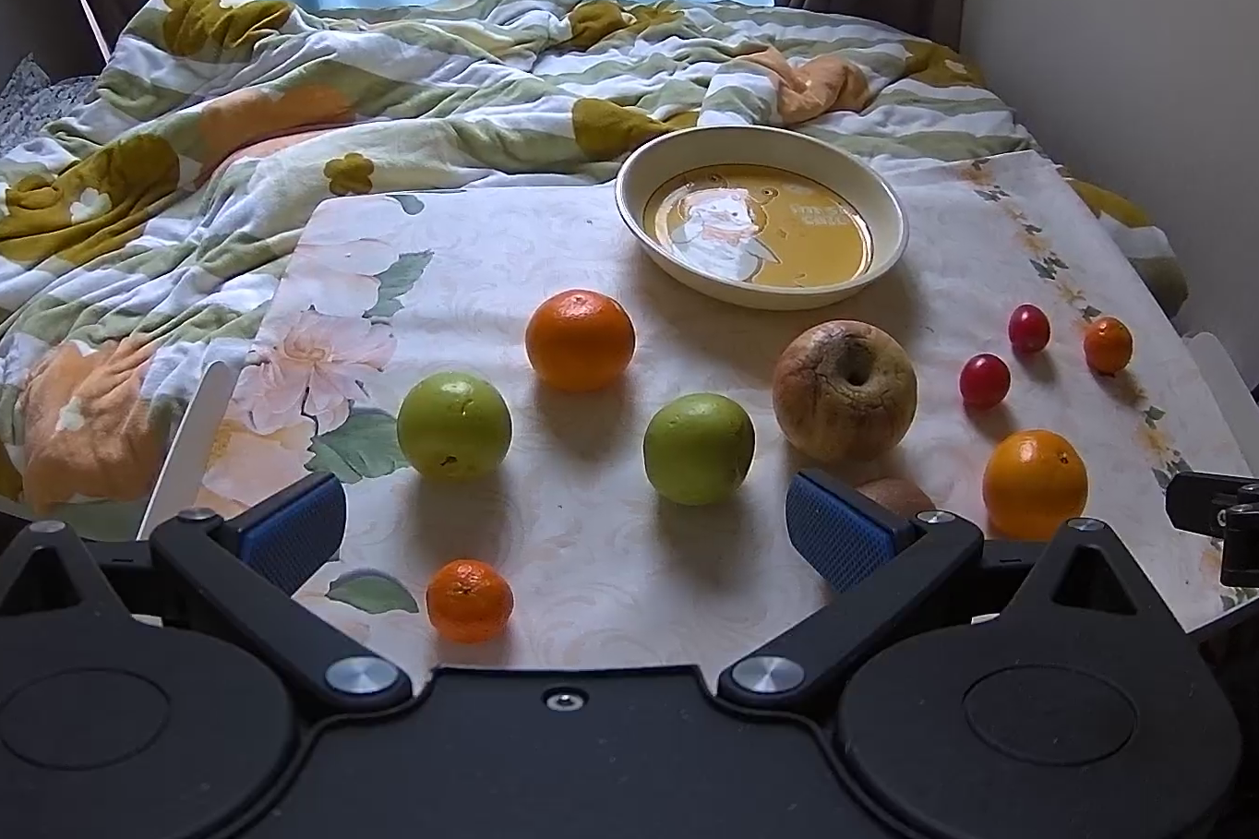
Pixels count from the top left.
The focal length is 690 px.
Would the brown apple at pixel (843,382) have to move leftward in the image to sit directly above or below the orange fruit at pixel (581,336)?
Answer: Yes
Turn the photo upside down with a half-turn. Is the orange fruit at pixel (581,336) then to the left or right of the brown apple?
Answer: Right
